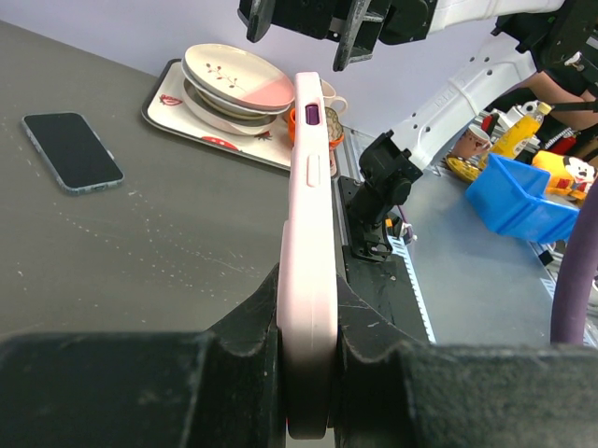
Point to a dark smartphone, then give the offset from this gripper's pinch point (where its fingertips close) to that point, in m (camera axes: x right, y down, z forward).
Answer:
[73, 149], offset (-0.303, -0.117, 0.325)

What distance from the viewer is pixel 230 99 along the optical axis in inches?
24.09

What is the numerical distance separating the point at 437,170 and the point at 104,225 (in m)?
0.771

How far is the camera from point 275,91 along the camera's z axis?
684 mm

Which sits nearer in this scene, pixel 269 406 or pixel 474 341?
pixel 269 406

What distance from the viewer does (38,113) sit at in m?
0.504

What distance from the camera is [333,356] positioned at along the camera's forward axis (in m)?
0.081

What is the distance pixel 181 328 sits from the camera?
0.381 metres

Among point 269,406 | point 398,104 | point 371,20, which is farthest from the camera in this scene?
point 398,104

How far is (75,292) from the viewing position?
1.183 feet

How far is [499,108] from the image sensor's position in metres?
1.362

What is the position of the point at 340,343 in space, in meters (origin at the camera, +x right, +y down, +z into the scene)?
(0.008, 0.025, 0.077)

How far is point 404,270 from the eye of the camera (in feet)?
1.937

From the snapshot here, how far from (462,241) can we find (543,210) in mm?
192

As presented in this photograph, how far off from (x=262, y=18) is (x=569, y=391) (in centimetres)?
19.9

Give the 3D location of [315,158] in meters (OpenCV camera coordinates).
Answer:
(0.004, -0.021, 0.114)

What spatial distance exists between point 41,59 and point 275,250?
500 millimetres

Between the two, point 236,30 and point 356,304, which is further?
point 236,30
